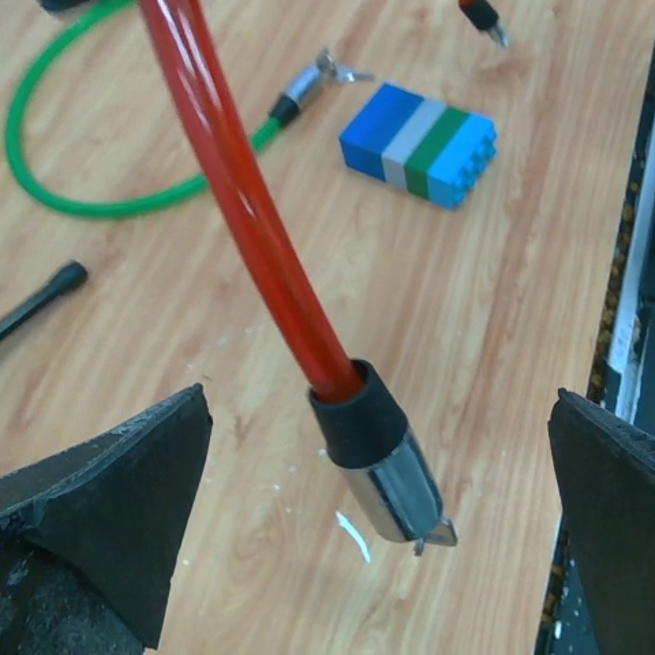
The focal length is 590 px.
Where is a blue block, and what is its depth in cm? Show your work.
Pixel: (367, 135)
Endpoints: (356, 170), (395, 87)
Size in the image = sqrt((395 - 356)^2 + (170 - 87)^2) = 92 px
Actual size ≈ 7.1 cm
Depth = focal length * actual size / size in the image = 590 * 7.1 / 92 = 45.5 cm
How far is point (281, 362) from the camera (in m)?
0.398
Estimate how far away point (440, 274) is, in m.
0.412
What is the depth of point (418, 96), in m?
0.447
